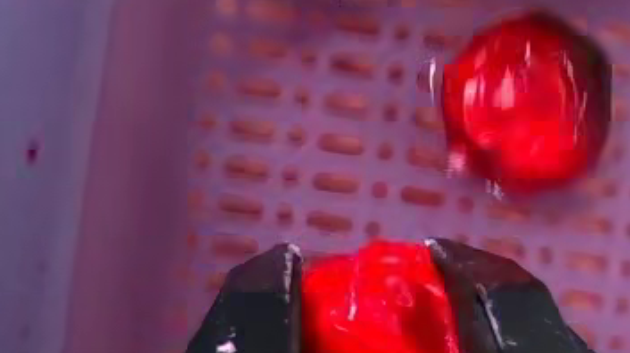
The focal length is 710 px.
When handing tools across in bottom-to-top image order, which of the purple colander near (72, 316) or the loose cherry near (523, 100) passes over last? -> the loose cherry
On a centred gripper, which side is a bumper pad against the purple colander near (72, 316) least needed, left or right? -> right
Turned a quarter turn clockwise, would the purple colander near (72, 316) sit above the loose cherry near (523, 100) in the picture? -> yes
